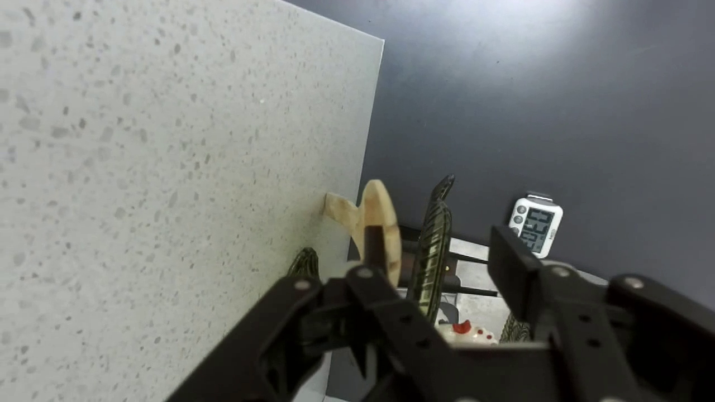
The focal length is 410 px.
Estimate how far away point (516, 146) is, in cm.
55.6
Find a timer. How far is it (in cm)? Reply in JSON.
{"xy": [535, 226], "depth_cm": 55.9}
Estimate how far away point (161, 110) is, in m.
0.150
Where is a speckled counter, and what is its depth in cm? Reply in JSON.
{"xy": [168, 139], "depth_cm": 15.8}
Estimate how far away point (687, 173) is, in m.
0.523
